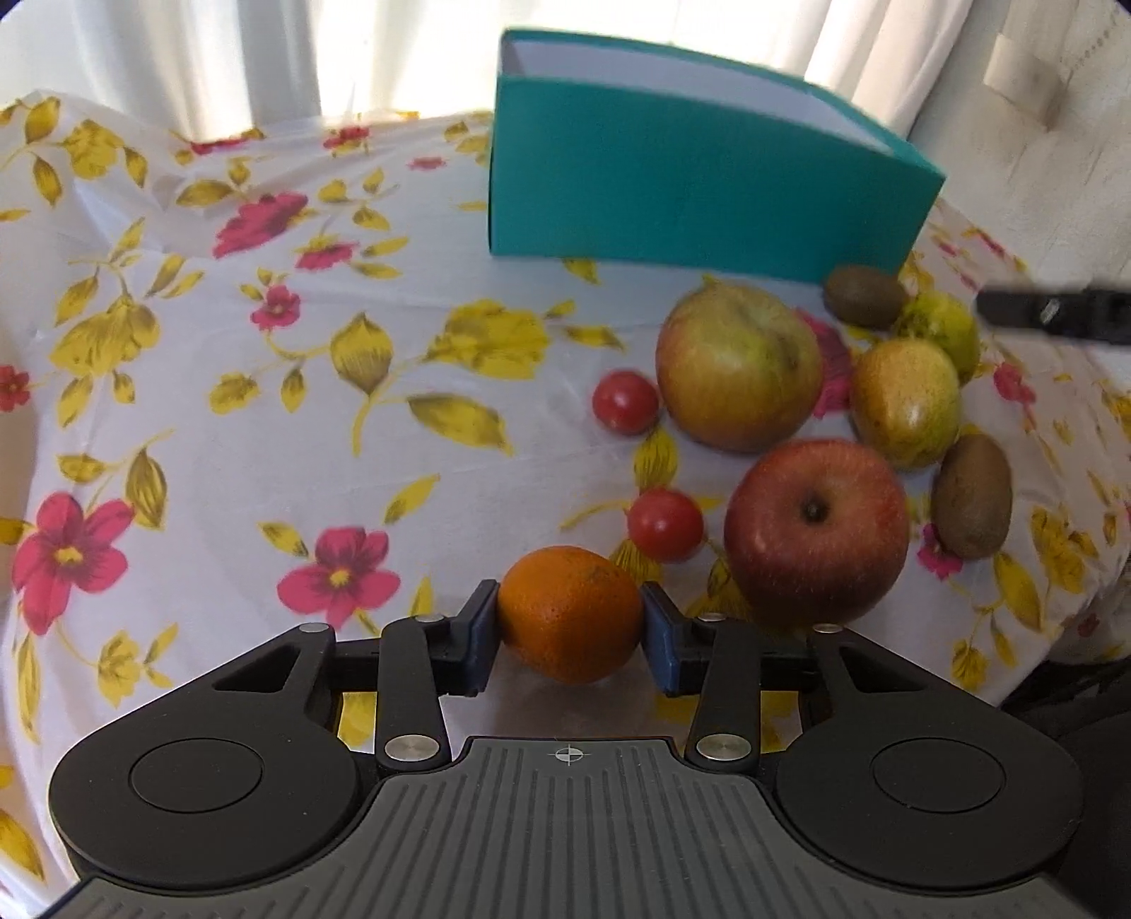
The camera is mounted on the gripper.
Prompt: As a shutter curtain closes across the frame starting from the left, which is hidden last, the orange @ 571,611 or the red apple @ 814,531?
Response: the red apple

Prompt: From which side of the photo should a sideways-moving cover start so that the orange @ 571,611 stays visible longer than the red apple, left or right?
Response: right

